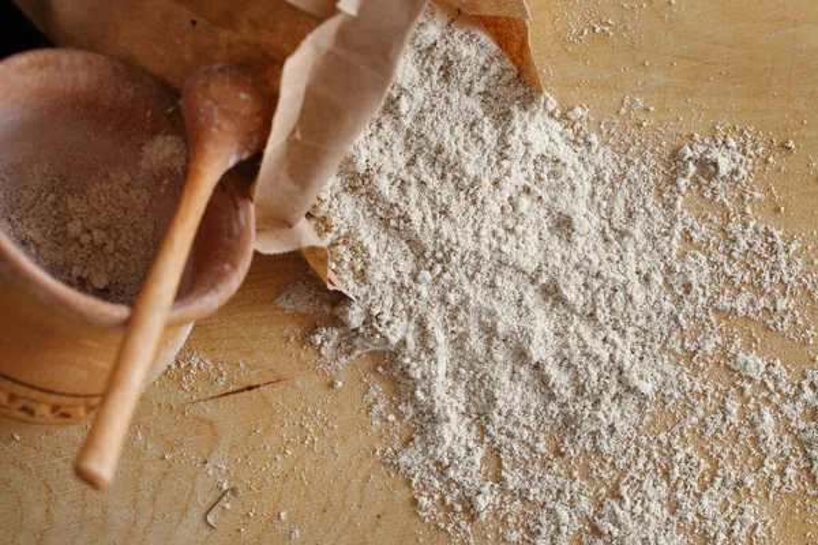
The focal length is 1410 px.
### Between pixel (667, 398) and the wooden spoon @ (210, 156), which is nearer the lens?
The wooden spoon @ (210, 156)

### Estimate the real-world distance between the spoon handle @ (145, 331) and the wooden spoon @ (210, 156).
About 9.0 cm

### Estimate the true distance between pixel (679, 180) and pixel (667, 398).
About 11.1 cm

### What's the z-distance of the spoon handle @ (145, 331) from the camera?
About 53.6 cm

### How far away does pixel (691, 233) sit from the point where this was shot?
About 71.9 cm

